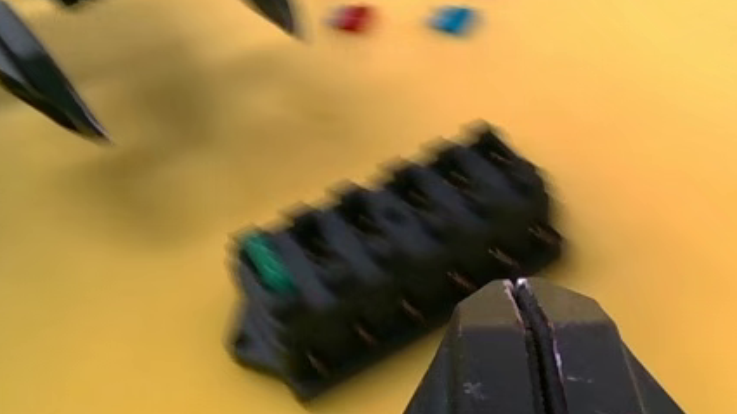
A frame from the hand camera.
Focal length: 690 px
The estimated width of the slotted black fuse box at <361, 274> is 0.047 m.
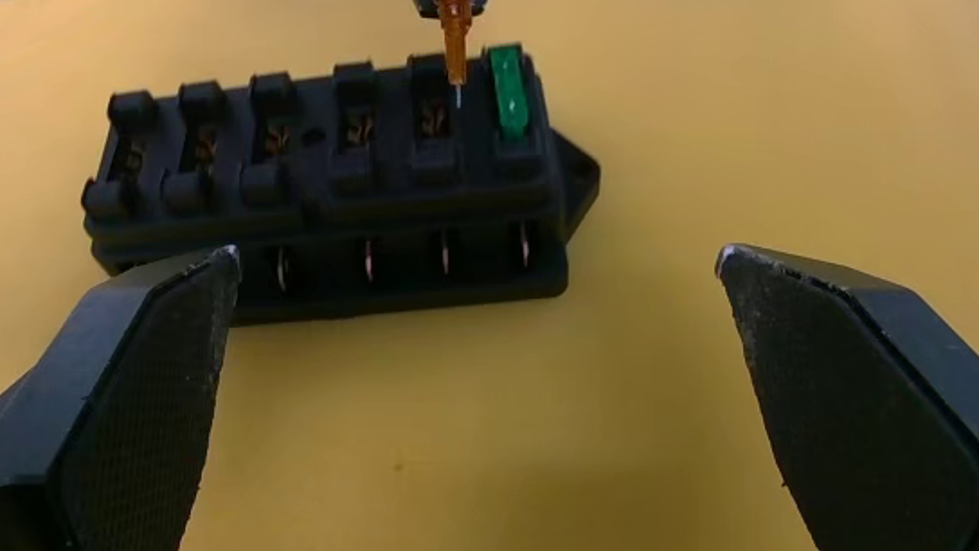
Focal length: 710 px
The estimated width of the black fuse box at <369, 195> is 0.050 m.
